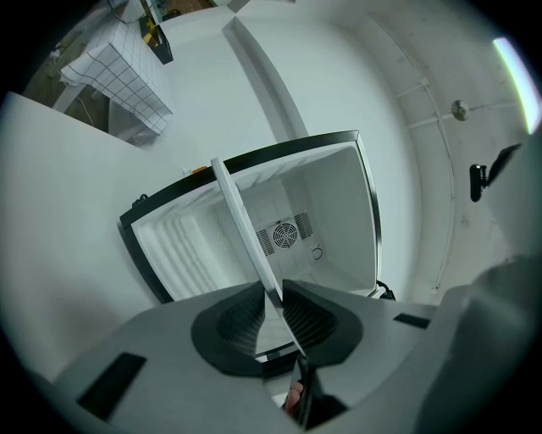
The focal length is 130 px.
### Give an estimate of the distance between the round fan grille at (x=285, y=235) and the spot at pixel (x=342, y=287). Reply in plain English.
The 3D distance between the round fan grille at (x=285, y=235) and the spot at pixel (x=342, y=287) comes to 24.1 centimetres.

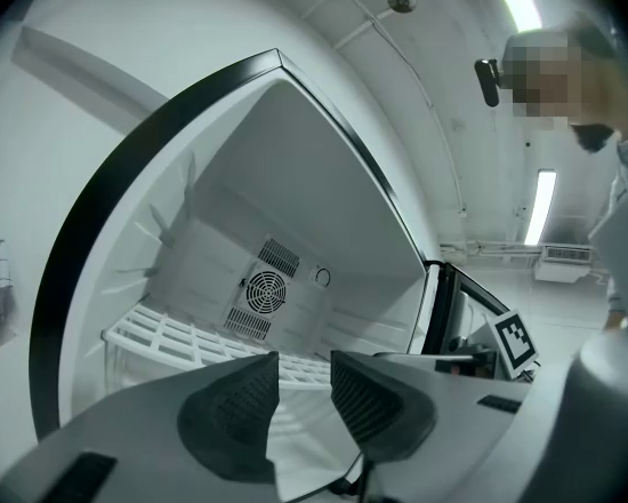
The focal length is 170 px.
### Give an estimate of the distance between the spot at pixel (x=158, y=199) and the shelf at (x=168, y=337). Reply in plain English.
The 3D distance between the spot at pixel (x=158, y=199) and the shelf at (x=168, y=337) comes to 11.8 centimetres.

